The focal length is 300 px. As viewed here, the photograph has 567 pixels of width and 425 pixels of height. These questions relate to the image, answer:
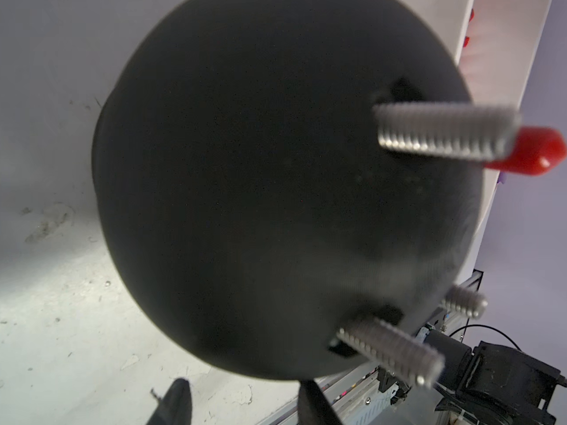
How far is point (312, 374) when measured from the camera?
0.070m

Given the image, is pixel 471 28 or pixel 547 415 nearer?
pixel 471 28

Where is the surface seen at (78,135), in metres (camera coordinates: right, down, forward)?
(-0.082, -0.029, 0.111)

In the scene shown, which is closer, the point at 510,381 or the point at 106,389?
the point at 106,389

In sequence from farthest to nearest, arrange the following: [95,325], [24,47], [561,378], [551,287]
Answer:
[551,287]
[561,378]
[95,325]
[24,47]

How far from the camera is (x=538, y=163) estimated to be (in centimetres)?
7.7

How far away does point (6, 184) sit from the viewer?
0.098 m

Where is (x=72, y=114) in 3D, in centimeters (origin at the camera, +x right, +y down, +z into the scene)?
(-8.2, -3.6, 10.8)

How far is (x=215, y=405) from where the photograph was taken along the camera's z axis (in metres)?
0.198

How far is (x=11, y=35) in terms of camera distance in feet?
0.301

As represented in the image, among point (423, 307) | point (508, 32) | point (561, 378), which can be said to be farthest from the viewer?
point (561, 378)

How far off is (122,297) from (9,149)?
7.5 centimetres

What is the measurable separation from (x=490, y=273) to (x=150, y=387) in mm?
736

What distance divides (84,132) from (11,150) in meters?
0.025

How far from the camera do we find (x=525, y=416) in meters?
0.338

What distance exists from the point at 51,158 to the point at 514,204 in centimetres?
75.7

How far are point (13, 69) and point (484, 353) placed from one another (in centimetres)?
50.0

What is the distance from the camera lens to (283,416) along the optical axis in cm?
26.7

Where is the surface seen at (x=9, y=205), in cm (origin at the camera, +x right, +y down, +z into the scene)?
(-10.2, -0.2, 9.9)

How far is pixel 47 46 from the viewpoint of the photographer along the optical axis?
99 mm

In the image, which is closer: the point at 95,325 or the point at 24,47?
the point at 24,47

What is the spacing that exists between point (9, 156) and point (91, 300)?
65mm

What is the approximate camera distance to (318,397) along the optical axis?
82 millimetres
